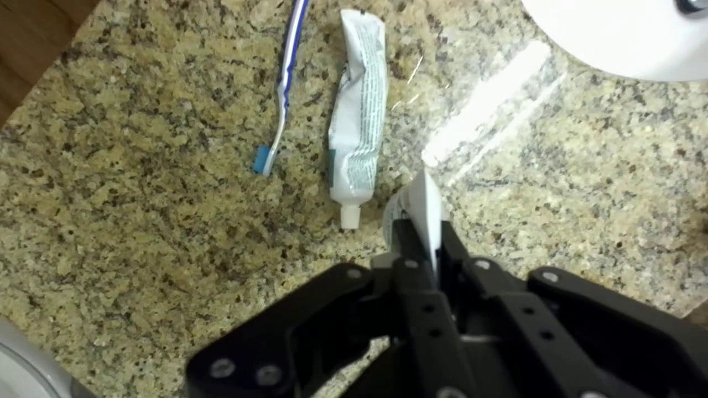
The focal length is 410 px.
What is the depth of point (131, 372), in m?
0.405
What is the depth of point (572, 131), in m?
0.337
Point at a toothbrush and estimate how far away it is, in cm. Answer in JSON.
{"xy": [266, 152], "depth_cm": 34.3}
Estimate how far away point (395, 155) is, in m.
0.348
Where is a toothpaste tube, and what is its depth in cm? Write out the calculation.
Pixel: (360, 104)
Edges: (332, 117), (383, 122)
Size in the image = √((383 - 332)² + (122 - 117)²) = 51 px
Physical size ≈ 4.2 cm
Distance = focal length · physical size / size in the image = 410 · 4.2 / 51 = 33.8 cm
